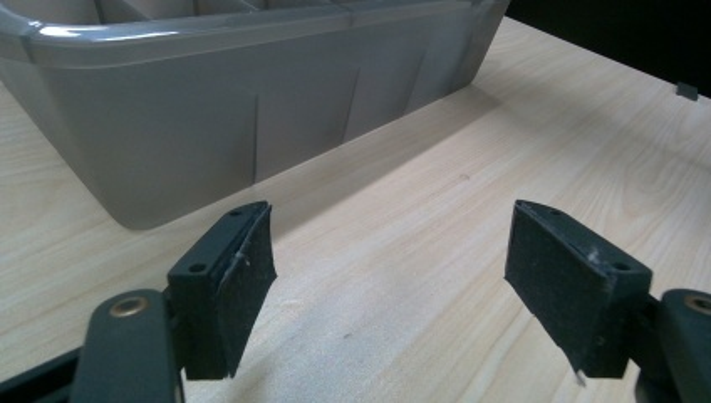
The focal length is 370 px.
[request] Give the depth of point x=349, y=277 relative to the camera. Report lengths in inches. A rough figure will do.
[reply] 6
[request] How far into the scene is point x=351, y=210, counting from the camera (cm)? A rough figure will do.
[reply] 17
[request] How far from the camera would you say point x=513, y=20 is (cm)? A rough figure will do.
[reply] 50
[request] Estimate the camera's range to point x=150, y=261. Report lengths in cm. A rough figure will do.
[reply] 13
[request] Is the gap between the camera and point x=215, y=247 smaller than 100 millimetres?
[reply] Yes.
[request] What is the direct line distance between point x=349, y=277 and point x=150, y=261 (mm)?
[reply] 75
